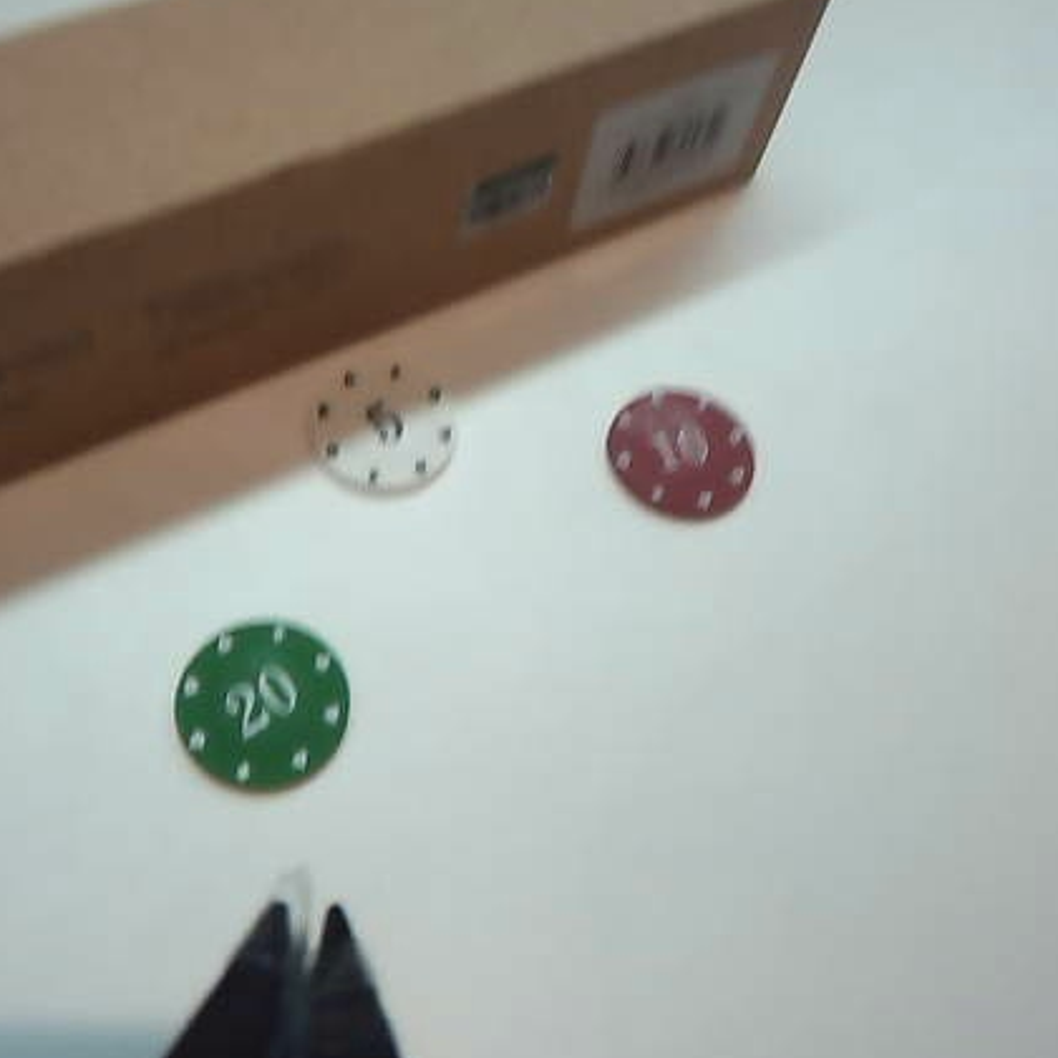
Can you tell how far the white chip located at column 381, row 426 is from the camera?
I'd estimate 29.4 cm.
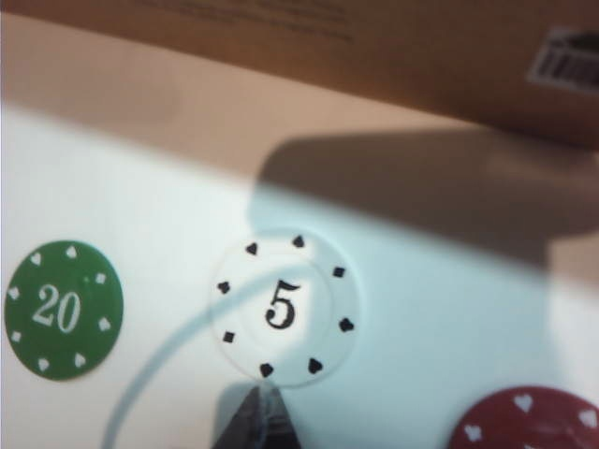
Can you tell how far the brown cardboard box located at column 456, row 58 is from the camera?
I'd estimate 7.4 cm.
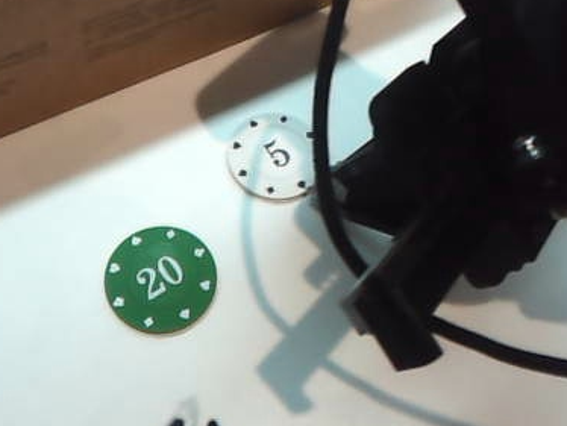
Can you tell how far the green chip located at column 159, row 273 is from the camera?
I'd estimate 23.8 cm.
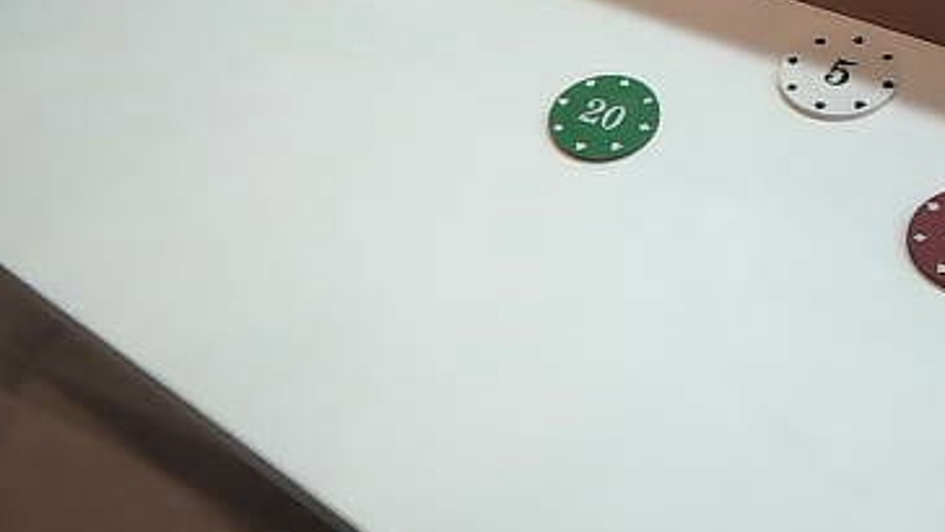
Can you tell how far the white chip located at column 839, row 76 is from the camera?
I'd estimate 39.8 cm.
